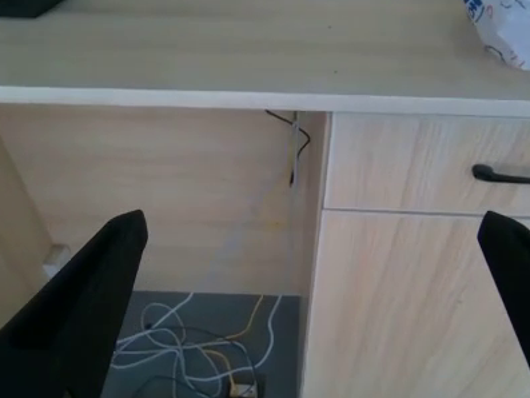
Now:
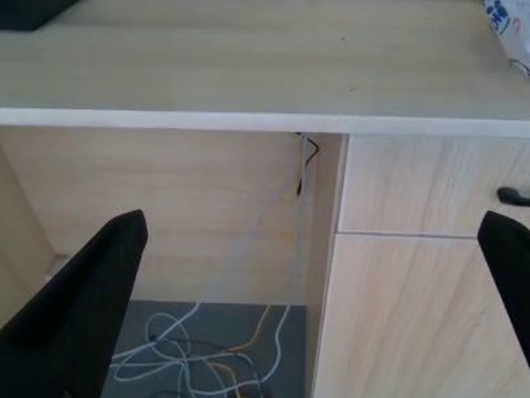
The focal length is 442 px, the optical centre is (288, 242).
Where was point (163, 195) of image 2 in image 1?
[158, 185]
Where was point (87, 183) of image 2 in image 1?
[84, 173]
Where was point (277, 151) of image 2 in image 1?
[269, 141]
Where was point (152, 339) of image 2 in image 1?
[148, 328]
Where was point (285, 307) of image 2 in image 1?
[277, 297]
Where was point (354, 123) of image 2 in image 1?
[338, 101]
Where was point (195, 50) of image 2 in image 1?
[189, 36]
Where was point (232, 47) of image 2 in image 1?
[225, 34]
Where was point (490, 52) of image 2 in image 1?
[468, 40]
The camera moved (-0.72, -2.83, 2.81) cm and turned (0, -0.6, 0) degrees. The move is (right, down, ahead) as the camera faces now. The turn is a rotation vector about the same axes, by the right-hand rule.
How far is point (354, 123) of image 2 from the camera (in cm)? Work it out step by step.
Match in image 1: (338, 101)
Lens distortion: small
Without the rotation = (338, 101) rotated by (0, 0.6, 0) degrees = (343, 101)
Disparity in y = 101 - 123 = -22 px
Pixels from centre = 101 - 242 = -141 px
Depth = (focal length * move down - pixels from centre * move ahead) / disparity = (442 * (-2.83) - (-141) * 2.81) / (-22) = (-1250.86 - (-396.21)) / (-22) = -854.65 / (-22) = 38.8 cm
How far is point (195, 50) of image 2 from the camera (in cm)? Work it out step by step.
Match in image 1: (189, 36)
Lens distortion: small
Without the rotation = (189, 36) rotated by (0, 0.6, 0) degrees = (194, 36)
Disparity in y = 36 - 50 = -14 px
Pixels from centre = 36 - 242 = -206 px
Depth = (focal length * move down - pixels from centre * move ahead) / disparity = (442 * (-2.83) - (-206) * 2.81) / (-14) = (-1250.86 - (-578.86)) / (-14) = -672 / (-14) = 48.0 cm
